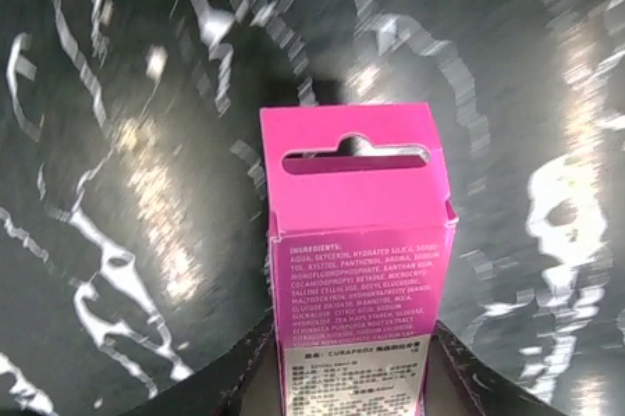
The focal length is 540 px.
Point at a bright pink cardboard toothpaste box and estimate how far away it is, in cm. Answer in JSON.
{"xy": [359, 224], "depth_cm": 10.6}
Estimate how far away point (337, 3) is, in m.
0.165
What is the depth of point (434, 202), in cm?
11.2
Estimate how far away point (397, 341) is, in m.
0.127
